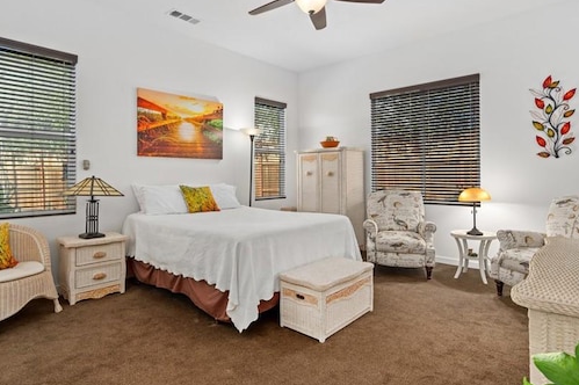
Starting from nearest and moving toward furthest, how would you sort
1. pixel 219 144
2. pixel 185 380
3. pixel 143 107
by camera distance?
pixel 185 380
pixel 143 107
pixel 219 144

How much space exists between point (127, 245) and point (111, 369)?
176cm

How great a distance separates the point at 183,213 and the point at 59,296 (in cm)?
132

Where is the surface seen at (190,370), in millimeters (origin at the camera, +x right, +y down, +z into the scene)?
(-566, 1018, 2141)

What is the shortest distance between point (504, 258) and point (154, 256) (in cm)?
310

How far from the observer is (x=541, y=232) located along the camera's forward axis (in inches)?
145

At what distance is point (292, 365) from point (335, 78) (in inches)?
177

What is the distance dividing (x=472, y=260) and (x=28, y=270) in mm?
4434

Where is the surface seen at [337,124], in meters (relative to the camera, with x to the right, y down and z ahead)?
(0.74, -1.07, 5.65)

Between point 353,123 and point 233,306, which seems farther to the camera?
point 353,123

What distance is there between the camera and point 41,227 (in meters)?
3.40

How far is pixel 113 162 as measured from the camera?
12.7ft

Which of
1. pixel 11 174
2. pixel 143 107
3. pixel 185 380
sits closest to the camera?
pixel 185 380

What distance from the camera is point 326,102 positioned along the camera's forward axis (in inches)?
226

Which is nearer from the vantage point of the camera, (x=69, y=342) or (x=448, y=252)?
(x=69, y=342)

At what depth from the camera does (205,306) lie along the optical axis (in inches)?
111

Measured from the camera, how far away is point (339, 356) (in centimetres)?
229

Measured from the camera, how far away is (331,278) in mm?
2589

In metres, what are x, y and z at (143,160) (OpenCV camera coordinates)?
(-1.67, -0.37, 4.15)

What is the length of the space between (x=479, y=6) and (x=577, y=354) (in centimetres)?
417

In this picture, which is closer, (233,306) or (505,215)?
(233,306)

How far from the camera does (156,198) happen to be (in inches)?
154

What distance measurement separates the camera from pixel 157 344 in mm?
2456
